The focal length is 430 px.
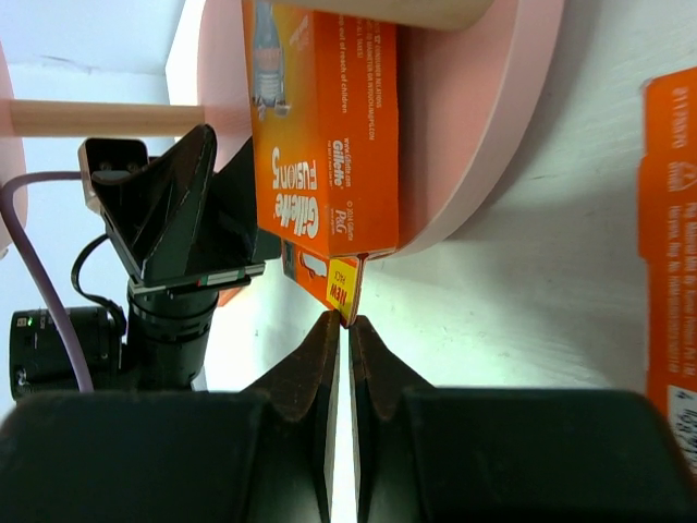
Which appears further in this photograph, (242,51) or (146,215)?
(242,51)

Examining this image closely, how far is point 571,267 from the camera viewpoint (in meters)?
0.125

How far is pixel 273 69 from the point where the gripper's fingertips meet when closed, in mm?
92

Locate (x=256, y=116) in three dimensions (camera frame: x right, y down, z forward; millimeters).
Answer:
(-40, -64, 189)

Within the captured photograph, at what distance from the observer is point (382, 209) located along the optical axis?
13.2 centimetres

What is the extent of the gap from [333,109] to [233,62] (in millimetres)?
229

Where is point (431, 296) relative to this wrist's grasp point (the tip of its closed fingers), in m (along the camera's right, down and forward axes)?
(0.040, -0.003, 0.037)

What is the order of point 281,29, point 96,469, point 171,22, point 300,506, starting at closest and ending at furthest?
point 96,469 → point 300,506 → point 281,29 → point 171,22

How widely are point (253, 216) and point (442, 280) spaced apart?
0.116m

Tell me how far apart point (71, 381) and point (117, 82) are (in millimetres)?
672

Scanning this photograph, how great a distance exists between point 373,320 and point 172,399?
8.01 inches

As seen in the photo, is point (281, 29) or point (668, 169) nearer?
point (668, 169)

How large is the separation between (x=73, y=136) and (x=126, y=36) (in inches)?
14.30

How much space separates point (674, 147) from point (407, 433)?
0.251 feet

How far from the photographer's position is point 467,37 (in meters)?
0.112

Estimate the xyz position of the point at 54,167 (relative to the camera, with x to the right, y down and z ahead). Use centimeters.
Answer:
(-49.4, -15.8, 71.9)

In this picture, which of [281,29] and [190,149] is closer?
[281,29]

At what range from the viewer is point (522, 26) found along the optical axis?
0.099m

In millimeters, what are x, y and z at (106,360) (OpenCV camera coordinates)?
(-157, 65, 278)

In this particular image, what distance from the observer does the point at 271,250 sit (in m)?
0.257

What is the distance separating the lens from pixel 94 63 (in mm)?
717

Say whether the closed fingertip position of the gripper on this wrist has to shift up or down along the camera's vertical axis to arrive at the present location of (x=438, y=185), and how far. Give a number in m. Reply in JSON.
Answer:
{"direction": "up", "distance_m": 0.041}

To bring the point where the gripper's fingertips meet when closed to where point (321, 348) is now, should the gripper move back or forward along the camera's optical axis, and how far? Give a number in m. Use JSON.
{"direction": "back", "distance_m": 0.045}

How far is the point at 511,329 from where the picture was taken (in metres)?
0.149

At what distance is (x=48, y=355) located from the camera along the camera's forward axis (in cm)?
25.9

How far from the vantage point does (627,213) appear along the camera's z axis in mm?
109

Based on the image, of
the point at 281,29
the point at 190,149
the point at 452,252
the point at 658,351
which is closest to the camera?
the point at 658,351
